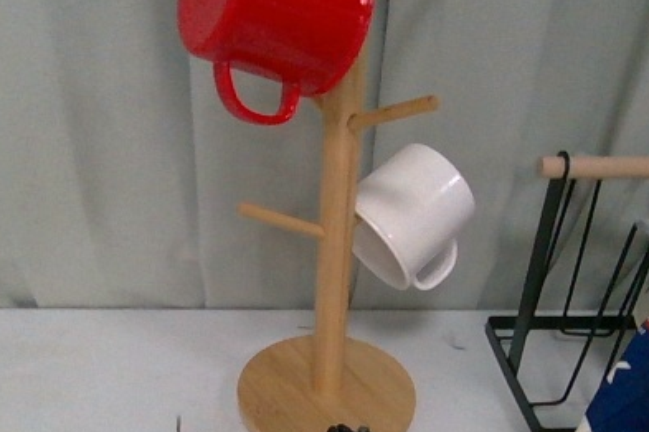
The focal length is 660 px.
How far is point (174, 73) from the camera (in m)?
0.426
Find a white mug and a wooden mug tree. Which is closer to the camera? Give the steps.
White mug: pixel (416, 200), depth ≈ 39.2 cm
Wooden mug tree: pixel (306, 383), depth ≈ 47.1 cm
Comparison: 39.2 < 47.1
Closer: white mug
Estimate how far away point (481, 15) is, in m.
0.400
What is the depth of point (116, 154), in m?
0.458
